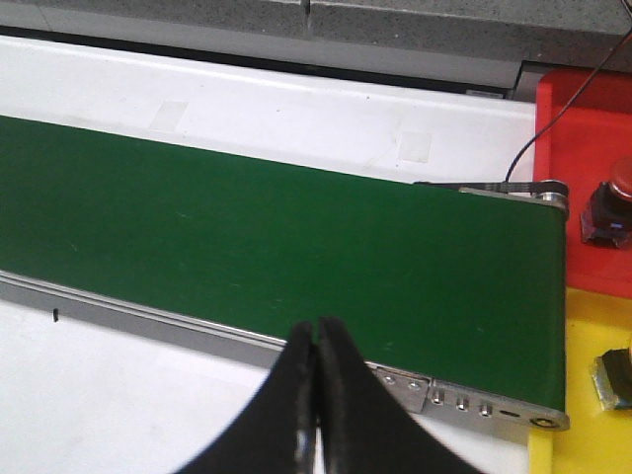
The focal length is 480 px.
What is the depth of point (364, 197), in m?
0.376
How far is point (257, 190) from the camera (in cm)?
38.8
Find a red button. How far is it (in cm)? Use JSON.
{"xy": [622, 168], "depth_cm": 36.2}
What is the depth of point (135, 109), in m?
0.562
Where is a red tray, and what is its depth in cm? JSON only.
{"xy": [591, 137], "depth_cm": 47.9}
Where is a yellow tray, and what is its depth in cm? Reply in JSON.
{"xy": [595, 446], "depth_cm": 32.8}
